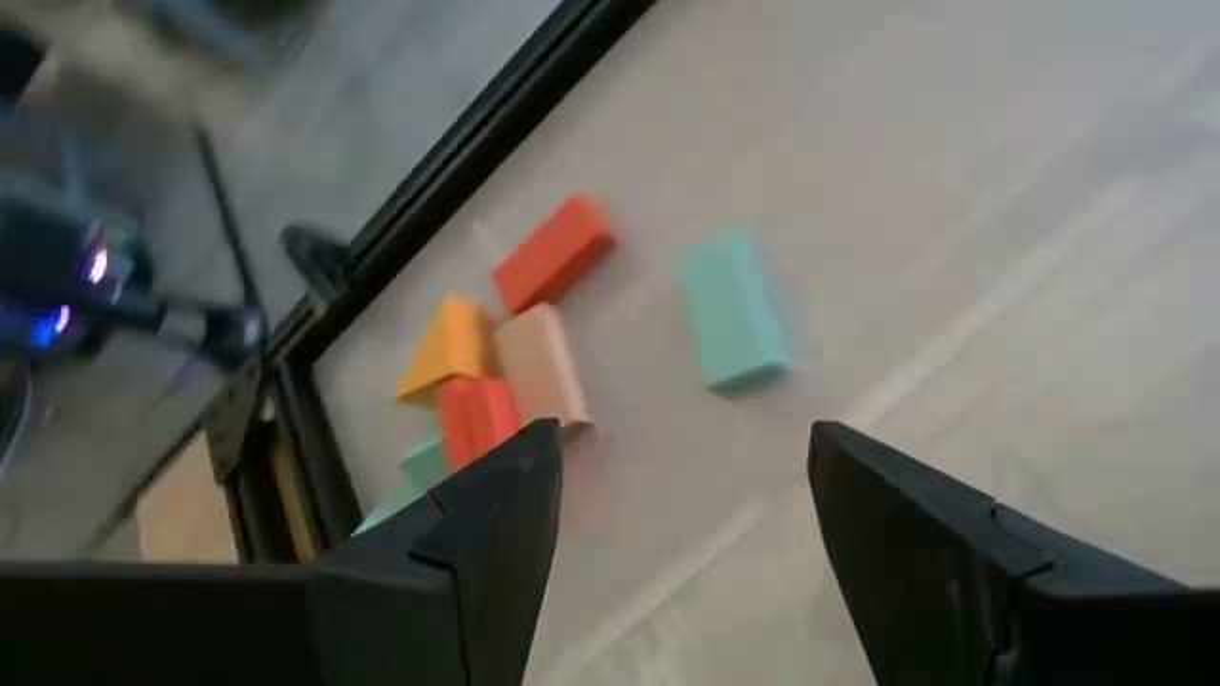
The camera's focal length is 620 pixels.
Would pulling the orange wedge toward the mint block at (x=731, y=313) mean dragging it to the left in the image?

no

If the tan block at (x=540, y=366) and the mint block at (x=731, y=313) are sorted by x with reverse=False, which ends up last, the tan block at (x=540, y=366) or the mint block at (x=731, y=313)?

the mint block

